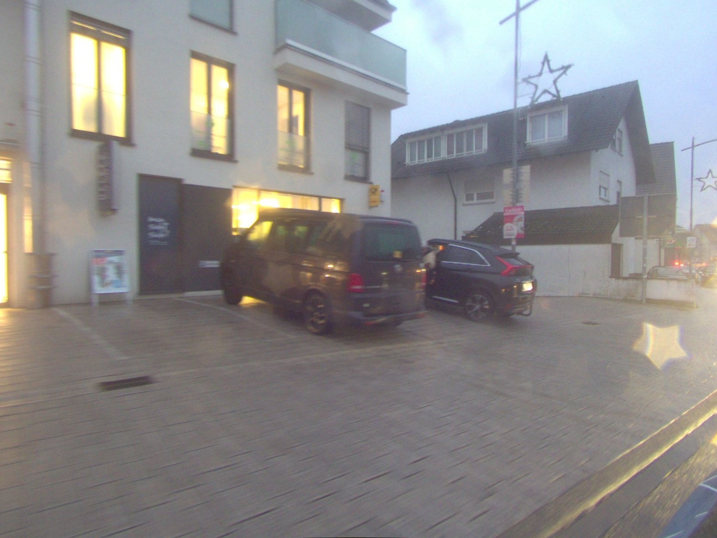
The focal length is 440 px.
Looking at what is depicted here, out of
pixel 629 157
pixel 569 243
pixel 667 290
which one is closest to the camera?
pixel 667 290

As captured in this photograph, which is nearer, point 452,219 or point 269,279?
point 269,279

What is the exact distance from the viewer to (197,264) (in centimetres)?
1090

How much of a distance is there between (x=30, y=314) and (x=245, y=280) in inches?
152

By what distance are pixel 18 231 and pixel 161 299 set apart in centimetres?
296

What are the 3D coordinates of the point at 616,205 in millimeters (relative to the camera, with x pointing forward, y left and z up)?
(19658, -11396, 2685)

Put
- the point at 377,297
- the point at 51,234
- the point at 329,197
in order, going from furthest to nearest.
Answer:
the point at 329,197, the point at 51,234, the point at 377,297

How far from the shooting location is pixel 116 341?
5.89m

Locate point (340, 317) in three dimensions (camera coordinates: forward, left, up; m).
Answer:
(6.88, 0.27, -0.71)

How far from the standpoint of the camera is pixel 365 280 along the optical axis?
22.3ft

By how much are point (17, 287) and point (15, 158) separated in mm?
2361

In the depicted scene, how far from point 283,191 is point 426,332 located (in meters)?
6.71

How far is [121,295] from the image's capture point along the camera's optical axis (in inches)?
383

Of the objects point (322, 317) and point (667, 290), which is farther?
point (667, 290)

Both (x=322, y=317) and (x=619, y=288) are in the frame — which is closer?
(x=322, y=317)

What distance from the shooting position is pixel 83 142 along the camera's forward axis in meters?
9.22

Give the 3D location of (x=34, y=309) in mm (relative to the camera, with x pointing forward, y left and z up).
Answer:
(8180, 5973, -712)

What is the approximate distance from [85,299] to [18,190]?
2.37m

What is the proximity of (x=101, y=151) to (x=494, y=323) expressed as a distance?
906 centimetres

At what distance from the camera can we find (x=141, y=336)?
6247 mm

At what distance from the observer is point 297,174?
1291cm

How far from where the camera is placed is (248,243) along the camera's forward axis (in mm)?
8964

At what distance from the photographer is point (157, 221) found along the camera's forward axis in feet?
34.3
